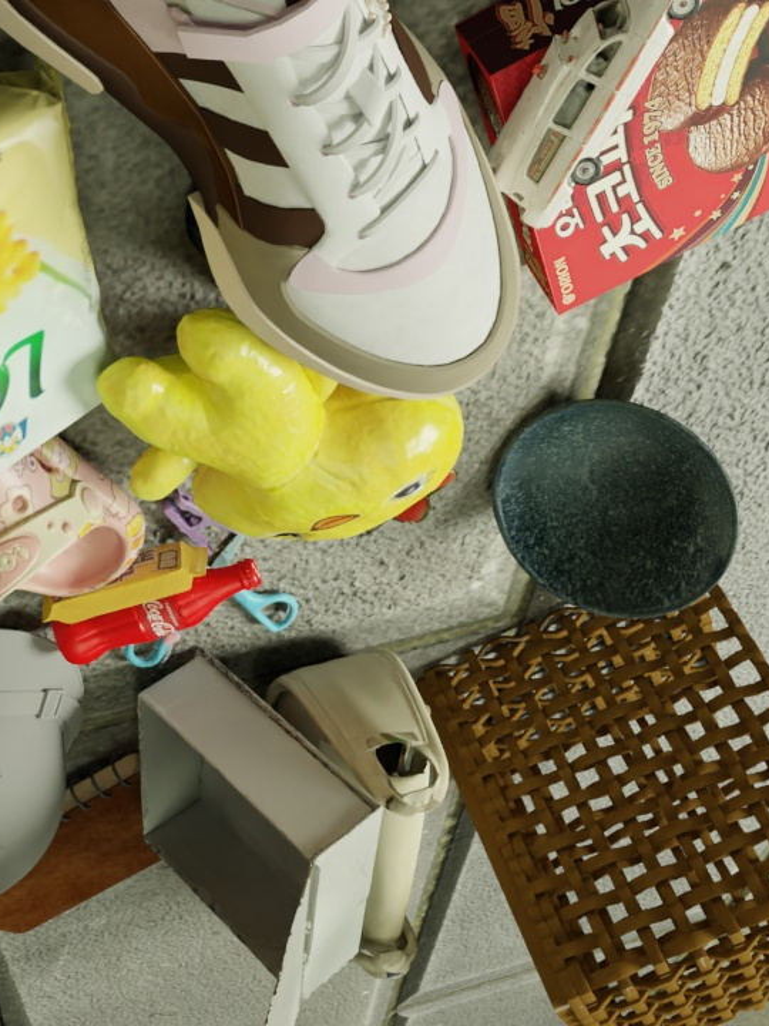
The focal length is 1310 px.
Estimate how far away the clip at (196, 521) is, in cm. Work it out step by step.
Edges: (171, 493), (231, 555)
Physical size across the view ≈ 4.7 cm
Apparent size = √((231 - 171)² + (555 - 493)²) = 86 px
Distance from the camera = focal length · physical size / apparent size = 1310 · 4.7 / 86 = 71.6 cm
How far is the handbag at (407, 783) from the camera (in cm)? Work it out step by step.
Edges: (301, 668), (405, 973)
Physical size across the view ≈ 21.6 cm
Apparent size = √((405 - 301)² + (973 - 668)²) = 322 px
Distance from the camera = focal length · physical size / apparent size = 1310 · 21.6 / 322 = 87.9 cm
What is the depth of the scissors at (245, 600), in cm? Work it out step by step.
Edges: (245, 538), (130, 665)
Physical size across the view ≈ 10.3 cm
Apparent size = √((245 - 130)² + (665 - 538)²) = 171 px
Distance from the camera = focal length · physical size / apparent size = 1310 · 10.3 / 171 = 78.9 cm
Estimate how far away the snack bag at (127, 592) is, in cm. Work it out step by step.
Edges: (44, 607), (208, 557)
Physical size across the view ≈ 9.4 cm
Apparent size = √((208 - 44)² + (607 - 557)²) = 171 px
Distance from the camera = focal length · physical size / apparent size = 1310 · 9.4 / 171 = 72.0 cm
